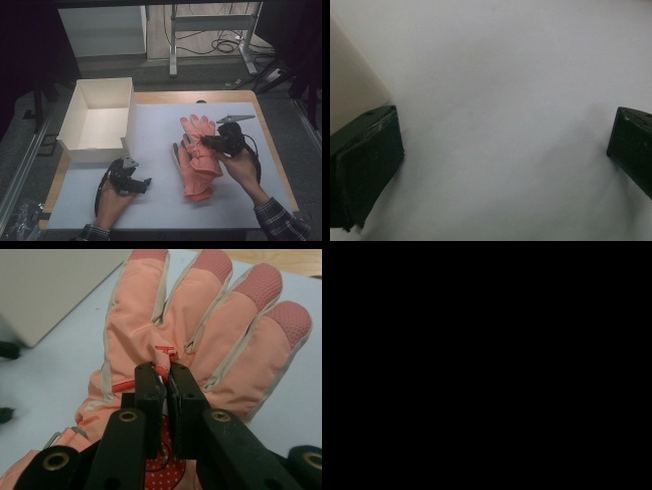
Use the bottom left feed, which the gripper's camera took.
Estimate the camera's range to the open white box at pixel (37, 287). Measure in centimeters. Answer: The camera is 27cm from the open white box at pixel (37, 287).
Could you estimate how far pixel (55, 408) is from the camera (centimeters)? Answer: It's roughly 25cm from the lens.
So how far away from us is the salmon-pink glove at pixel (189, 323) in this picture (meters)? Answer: I'd estimate 0.14m.
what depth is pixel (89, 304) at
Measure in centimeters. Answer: 33cm or so.
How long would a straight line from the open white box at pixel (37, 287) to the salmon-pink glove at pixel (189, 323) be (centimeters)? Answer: Approximately 23cm.
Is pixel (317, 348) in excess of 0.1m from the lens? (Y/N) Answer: Y
